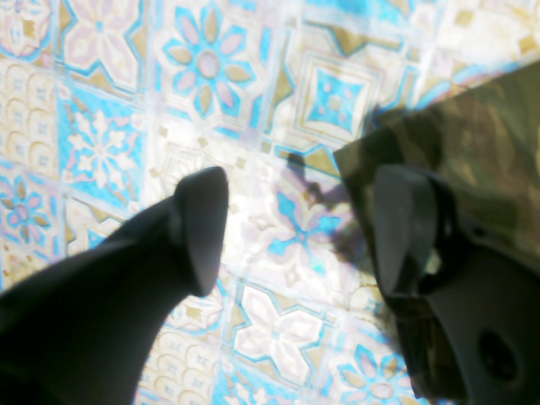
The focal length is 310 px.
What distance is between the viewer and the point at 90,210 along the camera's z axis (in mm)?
293

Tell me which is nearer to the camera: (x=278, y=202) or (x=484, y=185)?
(x=484, y=185)

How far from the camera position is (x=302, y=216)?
0.203 m

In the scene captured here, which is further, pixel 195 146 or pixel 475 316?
pixel 195 146

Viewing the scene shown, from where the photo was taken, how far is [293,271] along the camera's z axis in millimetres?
218

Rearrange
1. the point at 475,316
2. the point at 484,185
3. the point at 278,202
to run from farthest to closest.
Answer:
1. the point at 278,202
2. the point at 484,185
3. the point at 475,316

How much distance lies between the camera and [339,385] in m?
0.227

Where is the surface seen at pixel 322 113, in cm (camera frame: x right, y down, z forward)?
(3.1, -5.3, 17.8)

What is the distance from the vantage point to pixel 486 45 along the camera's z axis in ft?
0.440

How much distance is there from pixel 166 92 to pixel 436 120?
176 mm

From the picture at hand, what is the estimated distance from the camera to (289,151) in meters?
0.193

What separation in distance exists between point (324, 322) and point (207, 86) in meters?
0.182

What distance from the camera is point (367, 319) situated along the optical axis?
0.202 meters

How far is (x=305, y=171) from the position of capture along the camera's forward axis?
0.193 metres

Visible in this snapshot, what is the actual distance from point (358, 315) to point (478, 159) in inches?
4.95

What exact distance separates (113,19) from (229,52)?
0.311 ft

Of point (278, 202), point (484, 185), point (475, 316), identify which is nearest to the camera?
point (475, 316)

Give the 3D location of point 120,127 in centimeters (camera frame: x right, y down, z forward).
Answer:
(-11.2, -5.7, 25.0)

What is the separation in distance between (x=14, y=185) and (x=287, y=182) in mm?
291

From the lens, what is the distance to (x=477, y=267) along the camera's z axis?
2.62 inches

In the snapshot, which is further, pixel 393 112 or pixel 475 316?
pixel 393 112

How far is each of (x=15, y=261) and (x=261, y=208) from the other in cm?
31.1

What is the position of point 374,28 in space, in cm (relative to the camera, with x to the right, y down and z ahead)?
(5.5, -9.1, 15.4)
